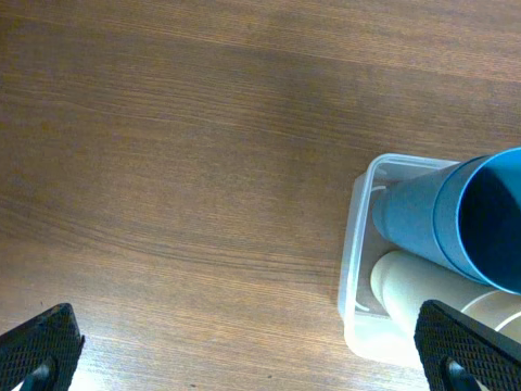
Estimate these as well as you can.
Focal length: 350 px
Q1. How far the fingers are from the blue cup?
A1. About 0.285 metres

